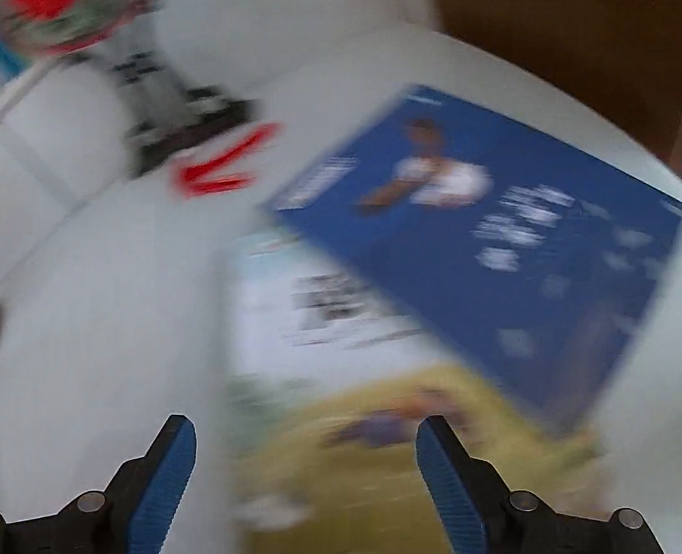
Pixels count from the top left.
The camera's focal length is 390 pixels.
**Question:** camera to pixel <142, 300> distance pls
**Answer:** Roughly 10.8 inches.

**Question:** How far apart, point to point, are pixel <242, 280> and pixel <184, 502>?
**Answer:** ~5.6 inches

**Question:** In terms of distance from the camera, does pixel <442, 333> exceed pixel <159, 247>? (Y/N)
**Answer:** N.

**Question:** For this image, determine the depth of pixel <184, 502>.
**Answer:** About 6.9 inches.

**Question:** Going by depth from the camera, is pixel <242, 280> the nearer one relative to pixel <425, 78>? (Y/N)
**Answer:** Y.

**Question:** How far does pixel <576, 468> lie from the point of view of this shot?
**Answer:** About 5.2 inches.

